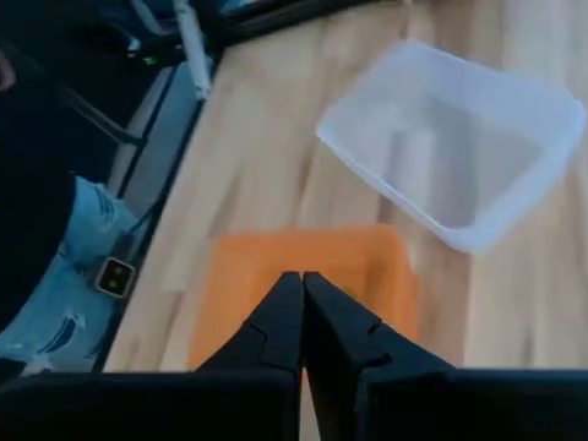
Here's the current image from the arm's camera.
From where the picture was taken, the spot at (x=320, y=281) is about 10 cm away.
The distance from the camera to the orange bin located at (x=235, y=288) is 43 cm.
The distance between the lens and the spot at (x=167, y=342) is 45 cm.
